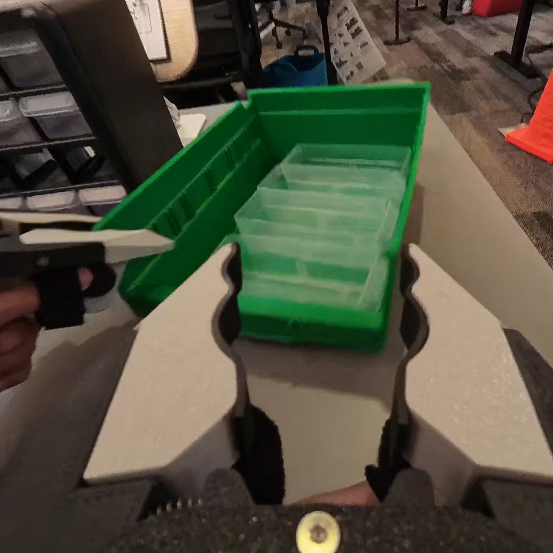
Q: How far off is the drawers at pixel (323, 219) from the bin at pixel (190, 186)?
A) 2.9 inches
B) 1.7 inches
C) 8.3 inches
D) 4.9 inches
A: D
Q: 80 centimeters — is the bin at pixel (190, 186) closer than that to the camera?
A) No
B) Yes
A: B
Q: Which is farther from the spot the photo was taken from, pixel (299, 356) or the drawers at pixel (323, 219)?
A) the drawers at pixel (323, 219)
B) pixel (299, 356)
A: A
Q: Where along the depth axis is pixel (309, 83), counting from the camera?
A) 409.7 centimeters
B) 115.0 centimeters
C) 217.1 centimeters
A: C
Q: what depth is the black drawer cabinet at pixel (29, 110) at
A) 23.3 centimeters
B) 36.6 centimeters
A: B
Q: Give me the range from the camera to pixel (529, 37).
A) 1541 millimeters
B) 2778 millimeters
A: B
